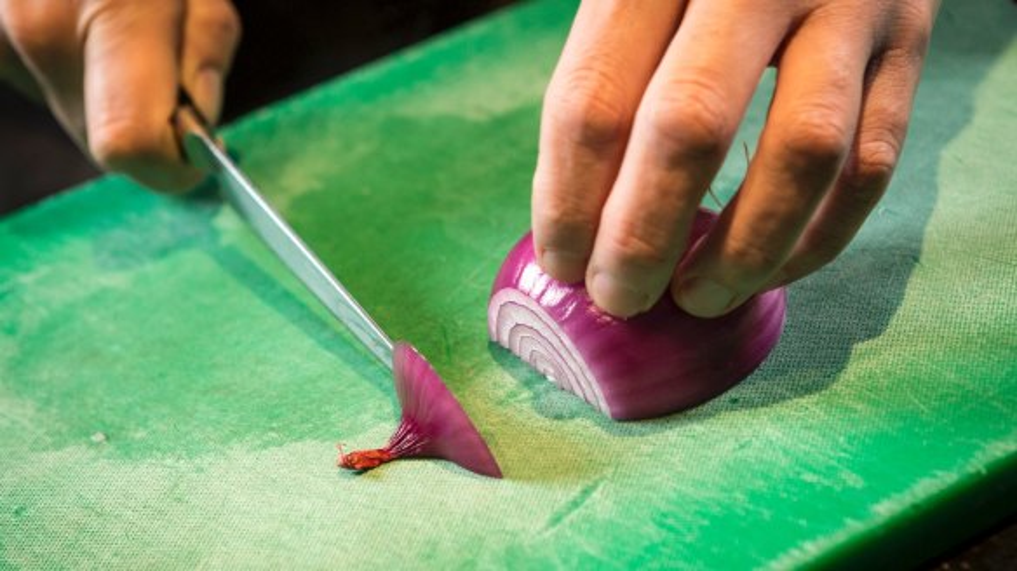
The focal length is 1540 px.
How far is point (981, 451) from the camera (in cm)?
34.8
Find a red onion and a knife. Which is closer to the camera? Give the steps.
Red onion: pixel (627, 347), depth ≈ 36.8 cm
Knife: pixel (274, 225), depth ≈ 44.3 cm
Comparison: 36.8 < 44.3
Closer to the camera: red onion
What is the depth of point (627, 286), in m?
0.35
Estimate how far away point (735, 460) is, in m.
0.36
